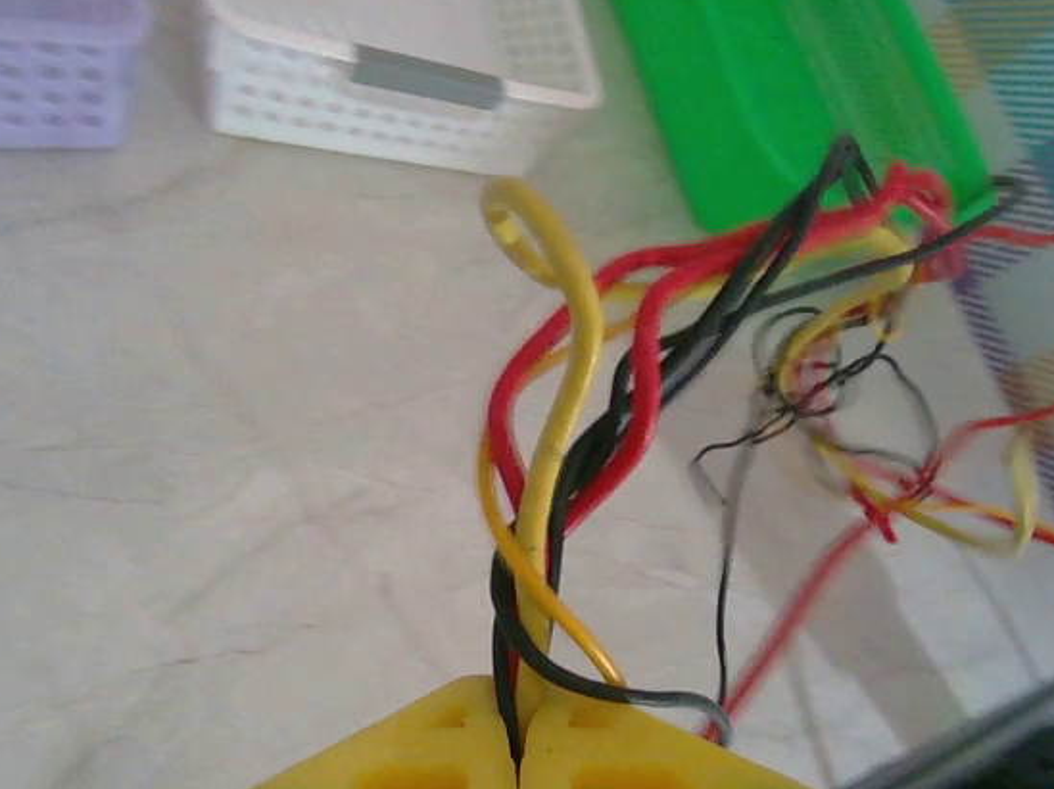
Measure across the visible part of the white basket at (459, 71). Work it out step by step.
Physical size ≈ 20.5 cm
Edge pixels: (208, 73), (596, 73)
Apparent size = 596 - 208 = 388 px
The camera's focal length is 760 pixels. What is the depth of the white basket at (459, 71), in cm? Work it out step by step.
Depth = focal length · physical size / apparent size = 760 · 20.5 / 388 = 40.2 cm
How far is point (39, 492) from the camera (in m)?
0.299
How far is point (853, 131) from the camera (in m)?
0.658
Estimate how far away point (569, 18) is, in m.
0.440
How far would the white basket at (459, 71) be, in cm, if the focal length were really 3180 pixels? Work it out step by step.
Depth = focal length · physical size / apparent size = 3180 · 20.5 / 388 = 168.0 cm
